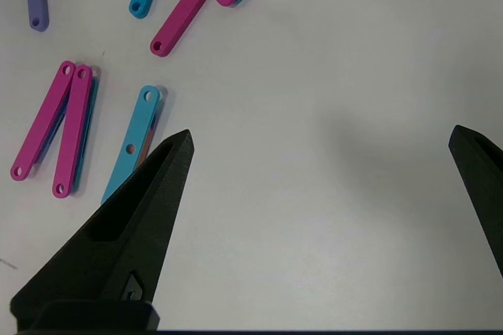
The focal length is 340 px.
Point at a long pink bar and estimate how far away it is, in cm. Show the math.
Position in the image: (80, 90)
Edge pixels: (60, 197), (84, 65)
Apparent span = √((84 - 60)² + (197 - 65)²) = 134 px
Physical span ≈ 12.8 cm
Distance = focal length · physical span / apparent span = 340 · 12.8 / 134 = 32.5 cm
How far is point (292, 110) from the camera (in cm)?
27.7
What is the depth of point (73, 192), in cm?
32.5
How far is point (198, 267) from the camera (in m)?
0.281
